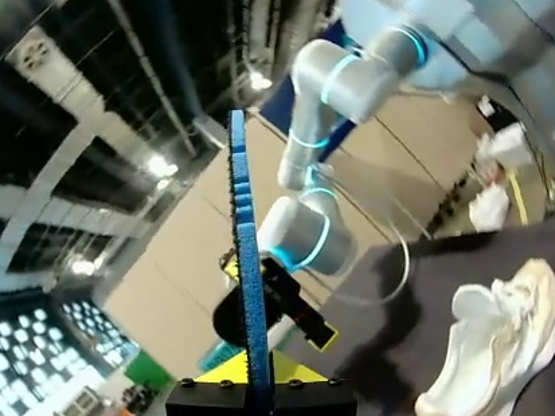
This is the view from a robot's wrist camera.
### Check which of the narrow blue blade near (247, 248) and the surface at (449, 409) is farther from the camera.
It would be the surface at (449, 409).

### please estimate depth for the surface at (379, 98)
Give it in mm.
About 486 millimetres from the camera.

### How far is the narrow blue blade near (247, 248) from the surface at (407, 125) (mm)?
Just about 2764 millimetres.

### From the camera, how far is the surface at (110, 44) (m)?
3.792 metres from the camera.

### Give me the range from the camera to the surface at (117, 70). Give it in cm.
432.8 centimetres or so.

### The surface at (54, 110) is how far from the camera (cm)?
About 373.2 centimetres.

